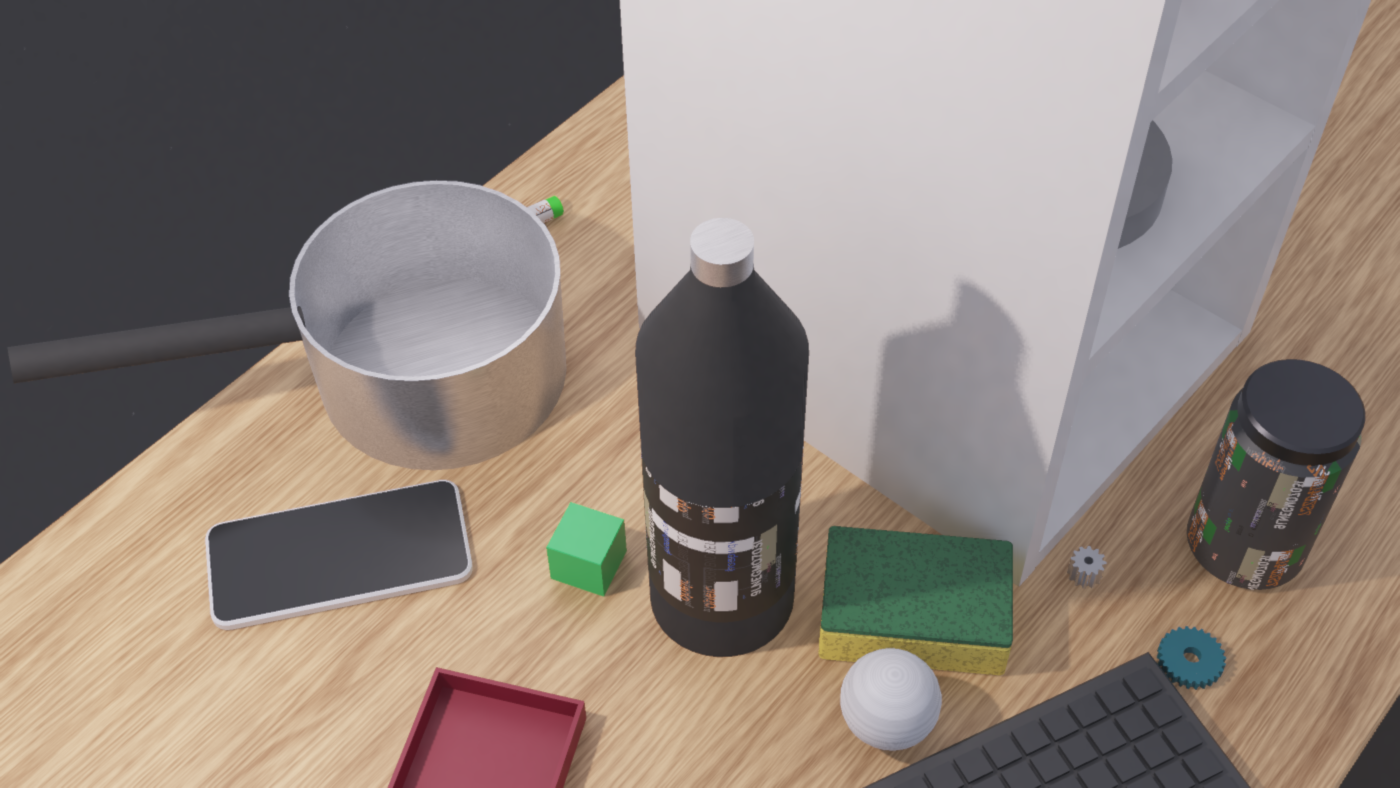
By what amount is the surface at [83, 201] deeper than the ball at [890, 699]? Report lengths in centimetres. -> Estimated 134.5 centimeters.
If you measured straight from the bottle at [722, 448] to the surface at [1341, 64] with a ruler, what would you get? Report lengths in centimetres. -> About 43.0 centimeters, straight-line.
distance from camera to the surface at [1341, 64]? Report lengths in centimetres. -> Maybe 98.8 centimeters.
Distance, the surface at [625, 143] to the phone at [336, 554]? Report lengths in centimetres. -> About 40.8 centimeters apart.
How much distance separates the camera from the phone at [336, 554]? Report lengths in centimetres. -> The phone at [336, 554] sits about 106.9 centimeters away.
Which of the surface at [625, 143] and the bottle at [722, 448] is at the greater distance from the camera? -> The surface at [625, 143], by depth.
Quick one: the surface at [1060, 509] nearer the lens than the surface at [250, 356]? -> Yes.
